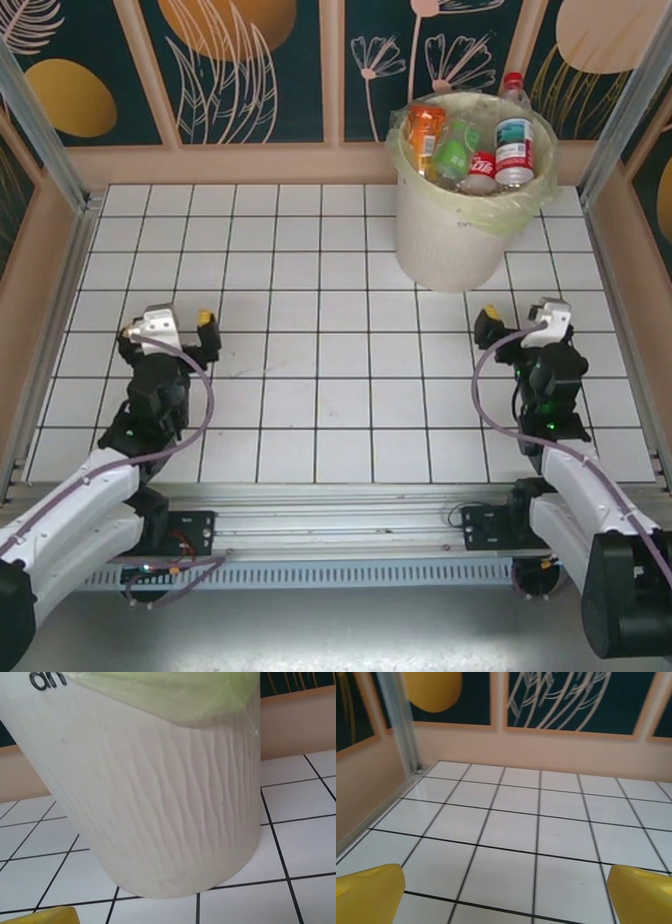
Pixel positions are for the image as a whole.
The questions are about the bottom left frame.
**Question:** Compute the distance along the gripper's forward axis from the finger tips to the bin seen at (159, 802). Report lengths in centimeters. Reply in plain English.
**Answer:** The fingertips would draw level with the bin seen at (159, 802) after a forward move of 13.6 cm.

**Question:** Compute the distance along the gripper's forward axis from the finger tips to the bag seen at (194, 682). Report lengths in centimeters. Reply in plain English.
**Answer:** The fingertips would draw level with the bag seen at (194, 682) after a forward move of 11.9 cm.

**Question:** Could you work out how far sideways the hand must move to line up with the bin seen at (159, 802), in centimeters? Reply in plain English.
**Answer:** The lateral offset of the bin seen at (159, 802) from the gripper fingertips is 4.1 cm left.

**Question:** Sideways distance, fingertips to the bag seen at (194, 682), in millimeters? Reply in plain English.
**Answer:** The left/right gap between the gripper fingers and the bag seen at (194, 682) measures 11 mm left.

